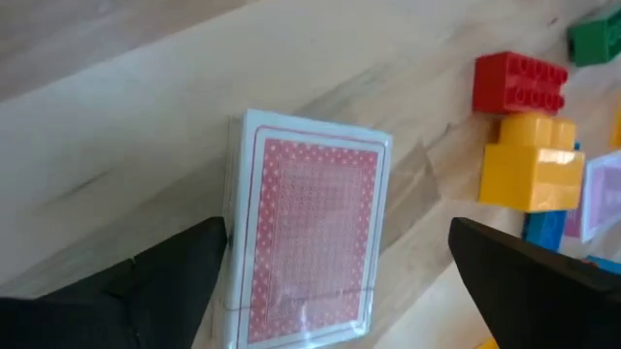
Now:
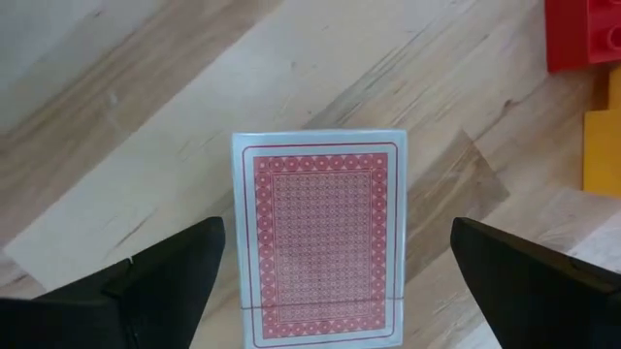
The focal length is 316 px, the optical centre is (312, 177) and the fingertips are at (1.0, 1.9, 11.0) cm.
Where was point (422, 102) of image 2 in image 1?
[394, 112]
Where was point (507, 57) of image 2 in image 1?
[452, 91]
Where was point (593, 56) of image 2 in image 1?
[505, 105]
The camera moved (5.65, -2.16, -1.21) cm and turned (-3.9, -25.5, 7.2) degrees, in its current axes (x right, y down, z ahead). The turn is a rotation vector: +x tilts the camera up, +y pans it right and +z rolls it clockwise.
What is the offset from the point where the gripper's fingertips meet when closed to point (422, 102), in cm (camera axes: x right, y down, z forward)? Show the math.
In image 1: (394, 112)
Lens distortion: small
Without the rotation = (394, 112) rotated by (3.9, 25.5, -7.2) degrees = (567, 46)
Parallax in x = 567 − 422 = 145 px
Pixels from centre = 567 − 312 = 255 px
Depth = (focal length × move right − pixels from centre × move ahead) / parallax = (316 × 5.65 − 255 × (-1.21)) / 145 = (1785.4 − (-308.55)) / 145 = 2093.95 / 145 = 14.4 cm
Right of the camera = (x − centre x) × depth / focal length = (422 − 312) × 14.4 / 316 = 5.0 cm
Down from the camera = (y − centre y) × depth / focal length = (102 − 177) × 14.4 / 316 = -3.4 cm
Offset = (right, down, depth) − fingertips = (5.0, -3.4, 14.4) − (1.0, 1.9, 11.0) = (4.0, -5.3, 3.4) cm
Between the fingers? no
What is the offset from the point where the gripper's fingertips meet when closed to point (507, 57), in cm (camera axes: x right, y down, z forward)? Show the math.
In image 1: (452, 91)
Lens distortion: small
Without the rotation = (452, 91) rotated by (3.9, 25.5, -7.2) degrees = (667, -8)
Parallax in x = 667 − 507 = 160 px
Pixels from centre = 667 − 312 = 355 px
Depth = (focal length × move right − pixels from centre × move ahead) / parallax = (316 × 5.65 − 355 × (-1.21)) / 160 = (1785.4 − (-429.55)) / 160 = 2214.95 / 160 = 13.8 cm
Right of the camera ≈ 8.6 cm
Down from the camera ≈ -5.4 cm
Offset = (right, down, depth) − fingertips = (8.6, -5.4, 13.8) − (1.0, 1.9, 11.0) = (7.6, -7.3, 2.8) cm
Between the fingers? no
